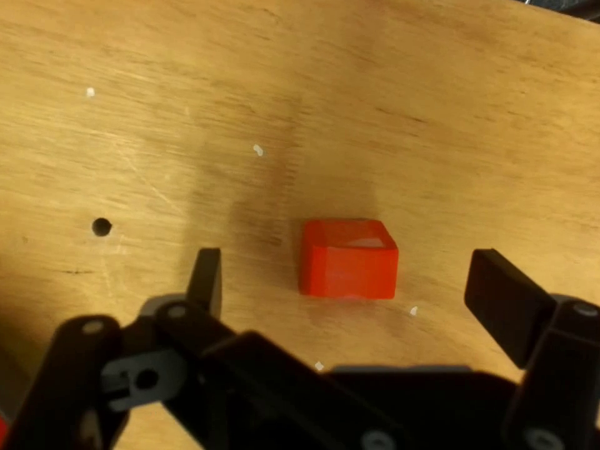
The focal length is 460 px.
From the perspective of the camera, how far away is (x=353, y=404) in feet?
0.248

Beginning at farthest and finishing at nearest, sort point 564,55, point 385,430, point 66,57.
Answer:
1. point 564,55
2. point 66,57
3. point 385,430

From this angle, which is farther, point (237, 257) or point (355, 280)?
point (237, 257)

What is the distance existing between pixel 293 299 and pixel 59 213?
124 mm

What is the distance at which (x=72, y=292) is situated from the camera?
0.222 meters

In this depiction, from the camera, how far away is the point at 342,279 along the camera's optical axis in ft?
0.681

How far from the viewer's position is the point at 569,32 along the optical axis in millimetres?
238

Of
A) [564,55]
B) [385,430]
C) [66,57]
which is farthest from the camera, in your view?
[564,55]

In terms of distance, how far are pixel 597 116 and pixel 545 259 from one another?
0.078 meters

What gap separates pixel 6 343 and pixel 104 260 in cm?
6.5

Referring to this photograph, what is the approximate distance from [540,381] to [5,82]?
233 millimetres

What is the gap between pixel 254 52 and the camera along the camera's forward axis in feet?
0.712

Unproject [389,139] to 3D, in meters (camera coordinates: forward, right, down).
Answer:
(0.233, 0.044, -0.043)

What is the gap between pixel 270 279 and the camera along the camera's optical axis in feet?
0.773

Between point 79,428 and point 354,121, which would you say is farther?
point 354,121

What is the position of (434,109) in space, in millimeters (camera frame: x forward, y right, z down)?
(234, 67, -57)

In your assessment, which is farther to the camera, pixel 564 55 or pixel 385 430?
pixel 564 55

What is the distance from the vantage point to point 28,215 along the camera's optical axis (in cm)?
21.3

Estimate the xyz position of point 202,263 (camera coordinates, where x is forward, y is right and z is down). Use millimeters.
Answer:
(140, -30, 12)

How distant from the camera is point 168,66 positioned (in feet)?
0.696

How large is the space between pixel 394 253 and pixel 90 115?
15.4 centimetres

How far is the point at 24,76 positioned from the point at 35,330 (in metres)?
0.123

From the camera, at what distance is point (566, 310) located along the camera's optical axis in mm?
122
